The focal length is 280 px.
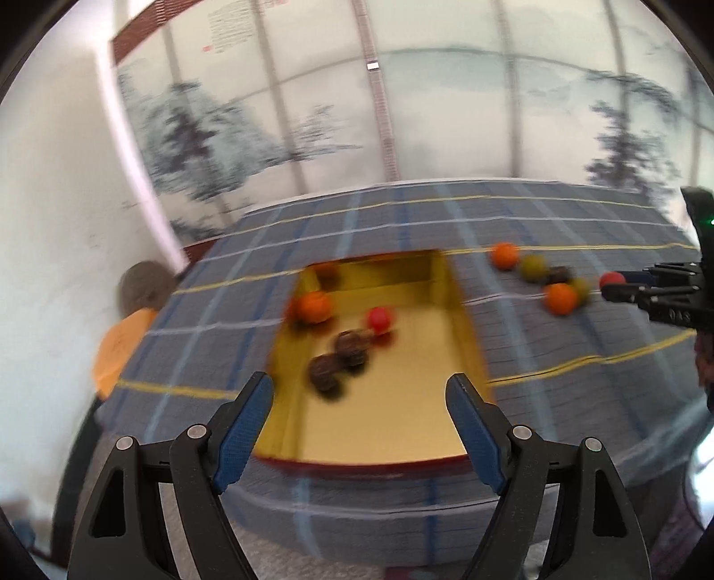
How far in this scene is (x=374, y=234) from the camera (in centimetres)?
45.7

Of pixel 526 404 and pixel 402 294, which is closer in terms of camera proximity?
pixel 526 404

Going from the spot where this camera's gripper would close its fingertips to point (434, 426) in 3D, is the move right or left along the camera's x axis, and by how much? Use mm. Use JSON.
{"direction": "right", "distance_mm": 64}

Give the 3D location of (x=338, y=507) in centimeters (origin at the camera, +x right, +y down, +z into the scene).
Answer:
(-1.4, 15.7, 16.7)

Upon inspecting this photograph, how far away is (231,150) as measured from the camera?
109.6 centimetres

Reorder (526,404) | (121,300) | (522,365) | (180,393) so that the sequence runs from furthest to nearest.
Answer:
(121,300) > (180,393) > (522,365) > (526,404)

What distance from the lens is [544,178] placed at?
31.96 inches

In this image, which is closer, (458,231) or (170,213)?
(458,231)

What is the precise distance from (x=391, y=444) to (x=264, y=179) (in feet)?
4.34

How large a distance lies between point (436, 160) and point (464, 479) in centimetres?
100.0

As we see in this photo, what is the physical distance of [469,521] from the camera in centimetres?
13.7

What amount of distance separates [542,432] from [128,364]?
0.55 metres

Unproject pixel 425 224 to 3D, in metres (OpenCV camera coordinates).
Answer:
(0.118, -0.137, 0.459)

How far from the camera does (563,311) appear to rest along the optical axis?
0.799 feet

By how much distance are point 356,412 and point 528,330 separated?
196 mm

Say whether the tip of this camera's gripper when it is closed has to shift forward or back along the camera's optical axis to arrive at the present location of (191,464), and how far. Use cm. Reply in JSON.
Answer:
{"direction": "back", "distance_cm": 7.6}

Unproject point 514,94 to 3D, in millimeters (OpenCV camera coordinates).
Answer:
(556, -739, 643)

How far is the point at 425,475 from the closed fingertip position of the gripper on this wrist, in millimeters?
118

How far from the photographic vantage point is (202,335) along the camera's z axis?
34.5cm

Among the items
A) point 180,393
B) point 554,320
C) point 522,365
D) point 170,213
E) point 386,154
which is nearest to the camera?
point 522,365

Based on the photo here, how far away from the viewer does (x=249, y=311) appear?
363mm

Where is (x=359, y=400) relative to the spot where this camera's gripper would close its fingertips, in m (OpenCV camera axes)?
(0.001, 0.053, 0.106)

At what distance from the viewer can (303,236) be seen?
50.7 centimetres

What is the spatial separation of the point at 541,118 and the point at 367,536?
1.19 m

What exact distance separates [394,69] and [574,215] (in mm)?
736

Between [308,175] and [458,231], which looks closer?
[458,231]

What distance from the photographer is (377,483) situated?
0.578 feet
